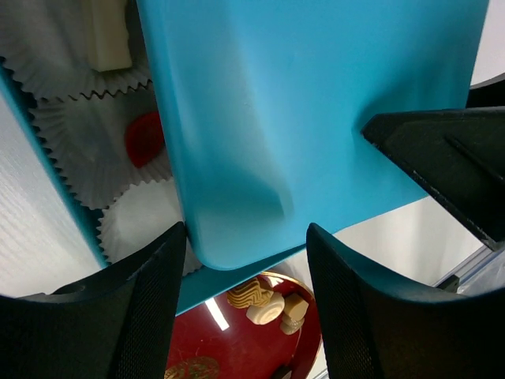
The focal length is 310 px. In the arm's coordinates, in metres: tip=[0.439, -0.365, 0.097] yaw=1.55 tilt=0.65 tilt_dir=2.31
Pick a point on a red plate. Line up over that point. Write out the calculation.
Red plate: at (216, 343)
Where the gripper would land: (239, 222)
Offset right in the picture ≈ 0.012 m (measured in the arm's xy plane; from this camera angle, the point appears left of the landing spot)
Offset up in the picture ≈ -0.182 m
Picture right, in the arm's axes = (cos(yaw), sin(yaw)) = (cos(1.55), sin(1.55)) = (0.021, 1.000)
Picture up, in the arm's axes = (-sin(yaw), cos(yaw)) = (-1.000, 0.021)
Move = offset right · picture right + offset up · picture up = 0.012 · (0.021, 1.000) + (-0.182) · (-1.000, 0.021) = (0.182, 0.008) m
Goal = tip + move = (0.439, -0.365) + (0.182, 0.008) = (0.621, -0.357) m
Length of the move = √(0.182² + 0.008²) = 0.182 m
Lined up already (within 0.02 m)? 0.182 ≥ 0.02, so no
